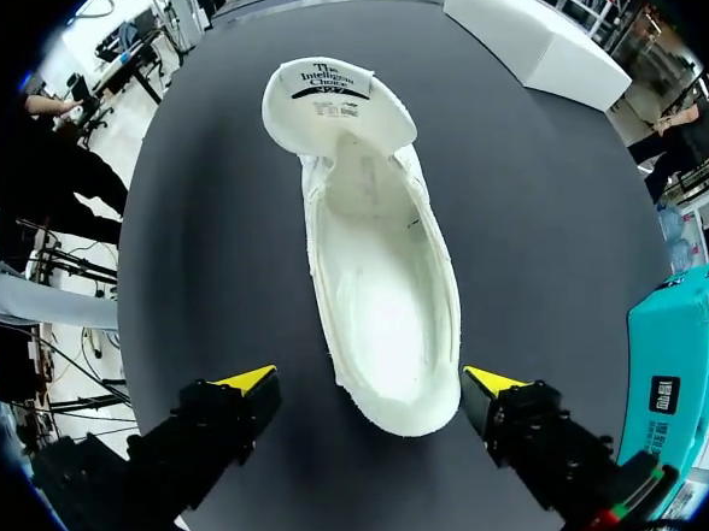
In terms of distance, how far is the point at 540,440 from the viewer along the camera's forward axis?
0.04m

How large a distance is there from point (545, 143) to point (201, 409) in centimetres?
43.7

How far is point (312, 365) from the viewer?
0.21 m

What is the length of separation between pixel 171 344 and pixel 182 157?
24.8cm

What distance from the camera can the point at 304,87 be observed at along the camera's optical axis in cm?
8.6

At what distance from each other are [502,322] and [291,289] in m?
0.20

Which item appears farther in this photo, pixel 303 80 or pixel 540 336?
pixel 540 336

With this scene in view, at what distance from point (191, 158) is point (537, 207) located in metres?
0.44

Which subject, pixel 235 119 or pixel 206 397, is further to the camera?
pixel 235 119

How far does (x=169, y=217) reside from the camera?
250mm

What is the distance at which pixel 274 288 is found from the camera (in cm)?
22.3

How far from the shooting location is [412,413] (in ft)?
0.32

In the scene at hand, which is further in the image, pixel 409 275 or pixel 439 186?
pixel 439 186

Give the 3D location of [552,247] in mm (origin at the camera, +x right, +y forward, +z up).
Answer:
(221, 220, 24)

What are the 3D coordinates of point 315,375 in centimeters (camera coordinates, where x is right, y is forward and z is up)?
(-3.5, 20.4, -9.5)

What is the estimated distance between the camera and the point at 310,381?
203 mm

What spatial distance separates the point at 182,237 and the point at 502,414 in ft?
1.03

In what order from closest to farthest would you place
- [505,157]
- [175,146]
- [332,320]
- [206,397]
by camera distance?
[206,397]
[332,320]
[505,157]
[175,146]

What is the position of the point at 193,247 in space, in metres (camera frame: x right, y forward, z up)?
(-0.177, 0.238, 0.022)

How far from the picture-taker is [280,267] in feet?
0.74

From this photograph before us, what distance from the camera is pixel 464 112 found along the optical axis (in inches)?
10.51

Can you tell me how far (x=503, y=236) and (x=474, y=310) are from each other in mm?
84

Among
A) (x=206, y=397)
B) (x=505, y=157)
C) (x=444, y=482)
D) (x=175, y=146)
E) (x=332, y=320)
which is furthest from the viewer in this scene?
(x=175, y=146)
